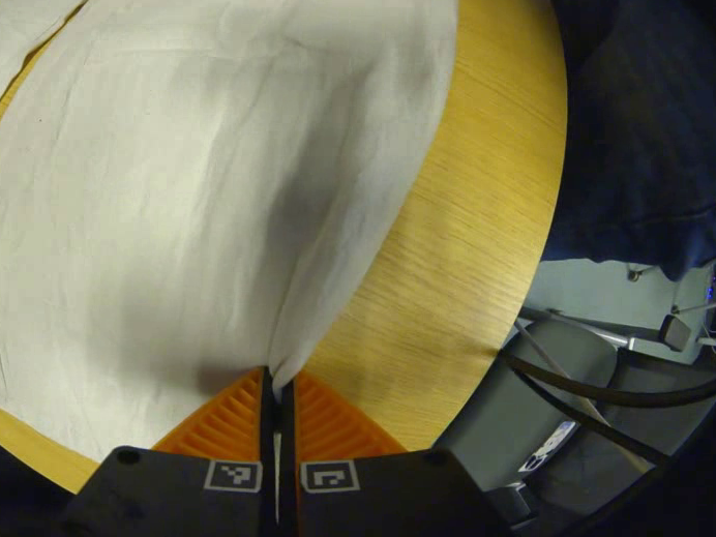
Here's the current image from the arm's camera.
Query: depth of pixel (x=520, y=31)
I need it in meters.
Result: Estimated at 0.154 meters.
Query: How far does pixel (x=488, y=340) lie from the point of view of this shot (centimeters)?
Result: Maybe 15.9 centimeters.
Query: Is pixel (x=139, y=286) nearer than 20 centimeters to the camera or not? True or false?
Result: True
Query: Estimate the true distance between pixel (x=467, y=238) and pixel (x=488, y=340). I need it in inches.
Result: Roughly 2.4 inches in a straight line.
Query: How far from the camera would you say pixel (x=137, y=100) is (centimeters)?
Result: Its depth is about 11.4 centimeters.
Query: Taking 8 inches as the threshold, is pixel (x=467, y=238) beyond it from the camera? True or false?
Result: False
